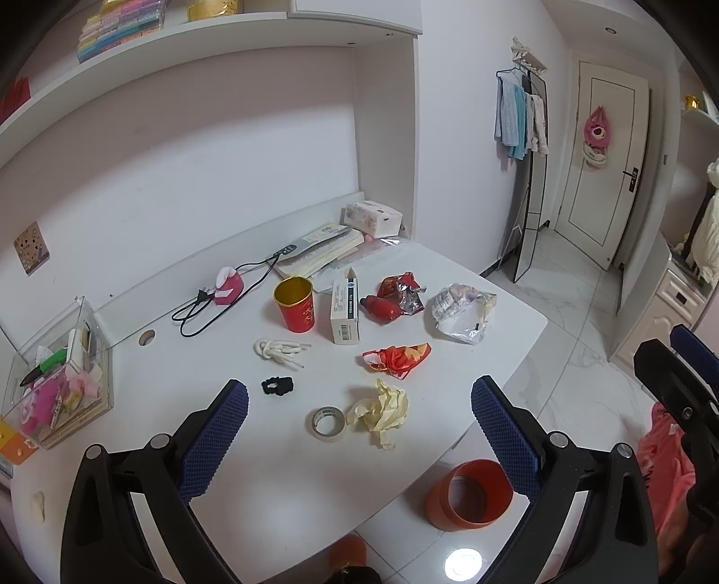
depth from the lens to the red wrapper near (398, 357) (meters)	0.397
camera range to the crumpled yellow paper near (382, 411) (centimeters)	30.4
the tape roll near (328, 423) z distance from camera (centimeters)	35.0
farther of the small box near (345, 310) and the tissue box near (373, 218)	tissue box
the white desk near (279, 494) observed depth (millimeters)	272
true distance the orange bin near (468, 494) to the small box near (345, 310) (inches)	33.9
